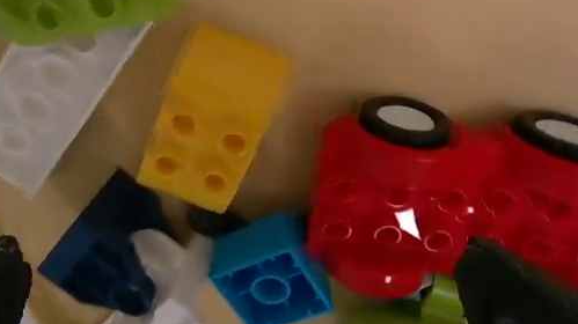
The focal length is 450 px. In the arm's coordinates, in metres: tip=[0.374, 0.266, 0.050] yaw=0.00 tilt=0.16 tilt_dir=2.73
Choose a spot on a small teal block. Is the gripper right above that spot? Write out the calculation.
Small teal block: at (270, 274)
Where the gripper would land: (262, 150)
Gap right in the image ≈ 0.004 m
Gap up in the image ≈ -0.042 m
Image right, in the arm's axes = (cos(yaw), sin(yaw)) = (cos(0.00), sin(0.00)) = (1.000, 0.000)
Image up, in the arm's axes = (-sin(yaw), cos(yaw)) = (0.000, 1.000)
Move = gap right × image right + gap up × image up = 0.004 × (1.000, 0.000) + (-0.042) × (0.000, 1.000) = (0.004, -0.042) m
Target = tip + move = (0.374, 0.266) + (0.004, -0.042) = (0.378, 0.224) m
Length of the move = √(0.004² + (-0.042)²) = 0.042 m
Lined up (within 0.02 m)? 0.042 ≥ 0.02, so no
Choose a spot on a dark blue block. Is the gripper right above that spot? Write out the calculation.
Dark blue block: at (105, 247)
Where the gripper would land: (262, 150)
Gap right in the image ≈ -0.050 m
Gap up in the image ≈ -0.033 m
Image right, in the arm's axes = (cos(yaw), sin(yaw)) = (cos(0.00), sin(0.00)) = (1.000, 0.000)
Image up, in the arm's axes = (-sin(yaw), cos(yaw)) = (0.000, 1.000)
Move = gap right × image right + gap up × image up = -0.050 × (1.000, 0.000) + (-0.033) × (0.000, 1.000) = (-0.050, -0.033) m
Target = tip + move = (0.374, 0.266) + (-0.050, -0.033) = (0.324, 0.233) m
Length of the move = √((-0.050)² + (-0.033)²) = 0.060 m
Lined up (within 0.02 m)? 0.060 ≥ 0.02, so no
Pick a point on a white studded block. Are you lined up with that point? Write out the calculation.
White studded block: at (48, 101)
Where the gripper would land: (262, 150)
Gap right in the image ≈ -0.073 m
Gap up in the image ≈ 0.011 m
Image right, in the arm's axes = (cos(yaw), sin(yaw)) = (cos(0.00), sin(0.00)) = (1.000, 0.000)
Image up, in the arm's axes = (-sin(yaw), cos(yaw)) = (0.000, 1.000)
Move = gap right × image right + gap up × image up = -0.073 × (1.000, 0.000) + 0.011 × (0.000, 1.000) = (-0.073, 0.011) m
Target = tip + move = (0.374, 0.266) + (-0.073, 0.011) = (0.301, 0.277) m
Length of the move = √((-0.073)² + 0.011²) = 0.074 m
Lined up (within 0.02 m)? 0.074 ≥ 0.02, so no
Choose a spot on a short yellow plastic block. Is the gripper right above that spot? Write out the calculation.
Short yellow plastic block: at (218, 108)
Where the gripper would land: (262, 150)
Gap right in the image ≈ -0.014 m
Gap up in the image ≈ 0.014 m
Image right, in the arm's axes = (cos(yaw), sin(yaw)) = (cos(0.00), sin(0.00)) = (1.000, 0.000)
Image up, in the arm's axes = (-sin(yaw), cos(yaw)) = (0.000, 1.000)
Move = gap right × image right + gap up × image up = -0.014 × (1.000, 0.000) + 0.014 × (0.000, 1.000) = (-0.014, 0.014) m
Target = tip + move = (0.374, 0.266) + (-0.014, 0.014) = (0.360, 0.280) m
Length of the move = √((-0.014)² + 0.014²) = 0.01980 m
Lined up (within 0.02 m)? 0.01980 < 0.02, so yes
